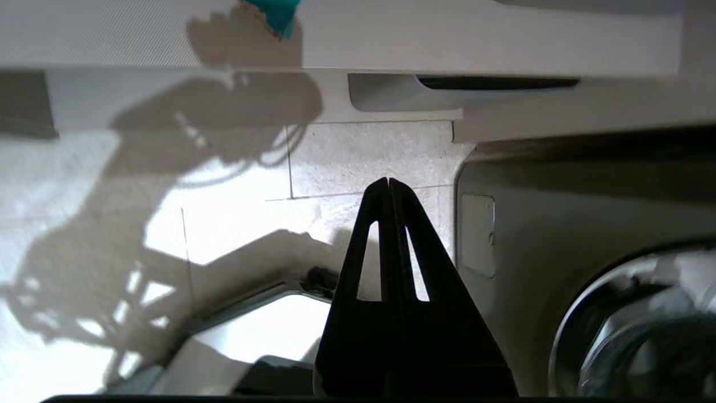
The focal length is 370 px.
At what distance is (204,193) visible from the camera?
2.256ft

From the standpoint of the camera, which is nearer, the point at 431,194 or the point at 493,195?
the point at 493,195

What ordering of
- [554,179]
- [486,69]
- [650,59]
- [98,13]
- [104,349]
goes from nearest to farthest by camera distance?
[98,13], [486,69], [650,59], [554,179], [104,349]

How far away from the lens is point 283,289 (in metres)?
0.509

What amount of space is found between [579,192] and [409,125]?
37.1 centimetres

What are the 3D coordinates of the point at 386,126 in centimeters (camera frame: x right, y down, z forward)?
(6.0, -15.7, 77.4)

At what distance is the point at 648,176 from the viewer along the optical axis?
1.433ft

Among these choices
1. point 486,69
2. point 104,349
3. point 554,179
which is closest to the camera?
point 486,69

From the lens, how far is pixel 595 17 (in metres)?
0.367

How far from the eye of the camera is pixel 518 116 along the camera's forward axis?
620 millimetres

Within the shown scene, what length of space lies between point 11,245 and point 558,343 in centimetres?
90.3

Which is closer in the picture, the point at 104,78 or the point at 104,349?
the point at 104,78

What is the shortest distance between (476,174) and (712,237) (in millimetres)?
413

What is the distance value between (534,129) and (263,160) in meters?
0.483

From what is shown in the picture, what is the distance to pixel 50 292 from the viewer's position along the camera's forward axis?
63.8 centimetres

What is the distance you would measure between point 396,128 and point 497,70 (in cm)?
44.0

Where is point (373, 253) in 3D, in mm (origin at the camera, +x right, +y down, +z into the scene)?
(33, 115, 813)

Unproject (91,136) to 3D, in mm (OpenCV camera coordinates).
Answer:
(-452, -110, 616)

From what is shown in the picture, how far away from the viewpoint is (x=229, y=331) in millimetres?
481

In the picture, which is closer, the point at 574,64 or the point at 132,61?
the point at 132,61

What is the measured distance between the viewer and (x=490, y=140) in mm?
704

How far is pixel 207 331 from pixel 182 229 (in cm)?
27.3

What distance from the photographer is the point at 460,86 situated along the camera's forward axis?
0.456 meters
